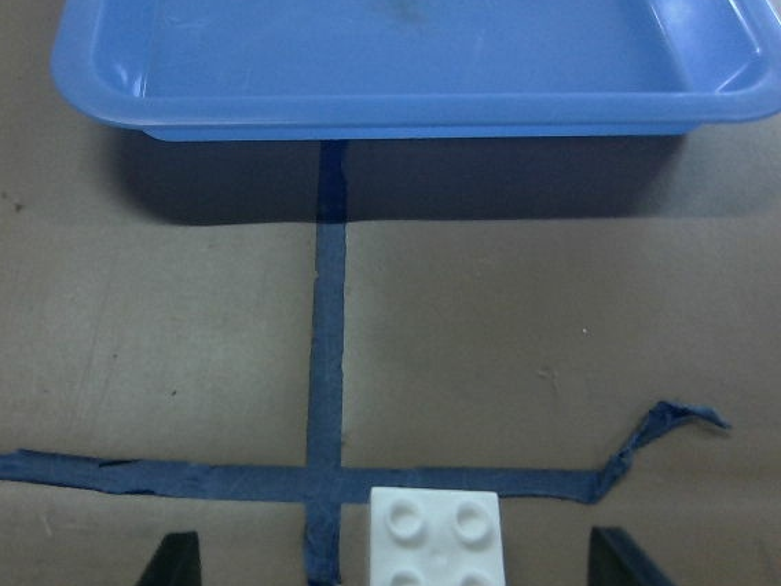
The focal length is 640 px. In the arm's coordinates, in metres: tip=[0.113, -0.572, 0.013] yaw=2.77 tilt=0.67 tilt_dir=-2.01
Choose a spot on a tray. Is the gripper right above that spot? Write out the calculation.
Tray: pixel (171, 61)
Spot straight below the gripper: (390, 545)
Error right in the picture ~ -0.080 m
Error up in the picture ~ 0.192 m
Picture right, in the arm's axes = (cos(yaw), sin(yaw)) = (cos(2.77), sin(2.77)) = (-0.932, 0.363)
Picture up, in the arm's axes = (-sin(yaw), cos(yaw)) = (-0.363, -0.932)
Move = error right * picture right + error up * picture up = -0.080 * (-0.932, 0.363) + 0.192 * (-0.363, -0.932) = (0.005, -0.208) m
Target = tip + move = (0.113, -0.572) + (0.005, -0.208) = (0.118, -0.780) m
Distance to move = sqrt(0.005**2 + (-0.208)**2) = 0.208 m
Lined up (within 0.02 m)? 0.208 >= 0.02, so no
